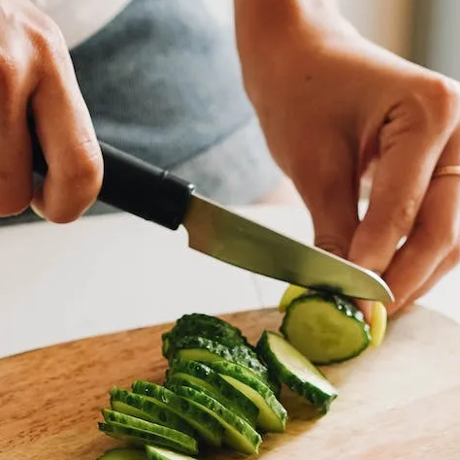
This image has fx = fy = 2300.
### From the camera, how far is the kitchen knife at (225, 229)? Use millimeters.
928 mm

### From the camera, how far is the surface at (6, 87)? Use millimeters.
850 mm

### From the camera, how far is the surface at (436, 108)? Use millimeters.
981 mm

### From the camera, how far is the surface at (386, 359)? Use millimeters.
967 mm

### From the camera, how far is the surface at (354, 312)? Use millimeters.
954 mm

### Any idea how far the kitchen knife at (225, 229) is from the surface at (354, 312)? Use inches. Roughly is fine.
3 in

